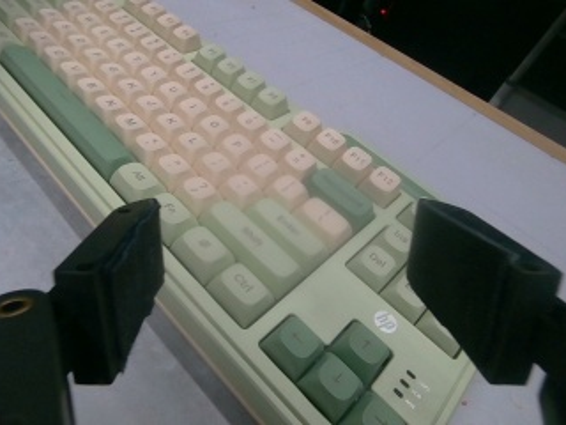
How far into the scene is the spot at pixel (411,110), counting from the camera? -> Looks like 364 mm.
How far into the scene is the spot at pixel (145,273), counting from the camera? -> Looks like 85 mm.
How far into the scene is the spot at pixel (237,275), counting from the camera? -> Looks like 152 mm.
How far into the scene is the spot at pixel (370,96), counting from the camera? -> Looks like 362 mm.
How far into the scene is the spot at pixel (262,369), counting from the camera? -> Looks like 136 mm.
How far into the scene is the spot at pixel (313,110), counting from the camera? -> Looks like 316 mm.
